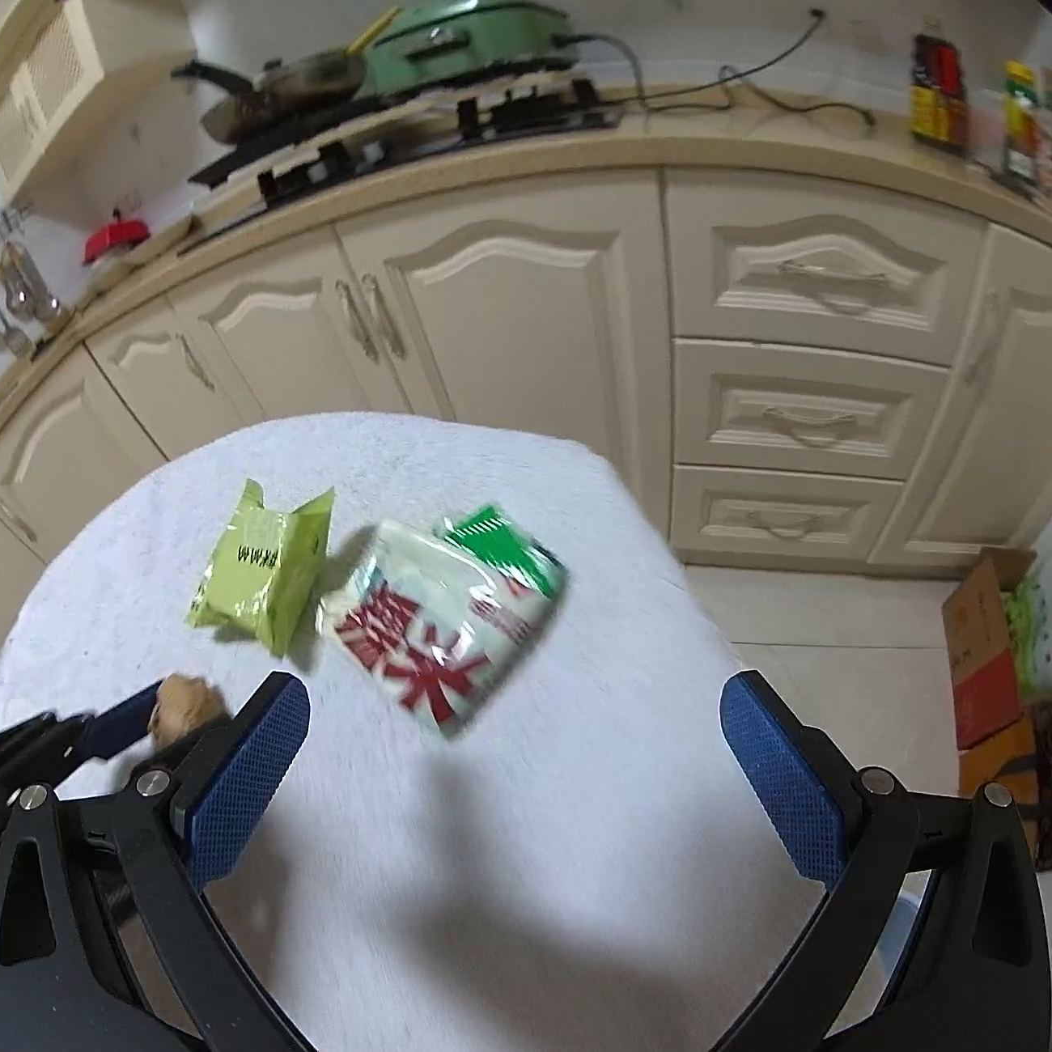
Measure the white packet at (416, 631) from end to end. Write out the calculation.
True span ≈ 4.9 cm
Edges: (378, 683), (473, 557)
Span in pixels = sqrt((473 - 378)^2 + (683 - 557)^2) = 158 px
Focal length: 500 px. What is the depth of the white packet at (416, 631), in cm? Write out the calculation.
Distance = focal length * true span / span in pixels = 500 * 4.9 / 158 = 15.5 cm
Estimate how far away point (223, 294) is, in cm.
58.9
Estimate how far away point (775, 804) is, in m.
0.07
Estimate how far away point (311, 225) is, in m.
0.49
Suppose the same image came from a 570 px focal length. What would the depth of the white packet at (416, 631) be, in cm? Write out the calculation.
Distance = focal length * true span / span in pixels = 570 * 4.9 / 158 = 17.7 cm
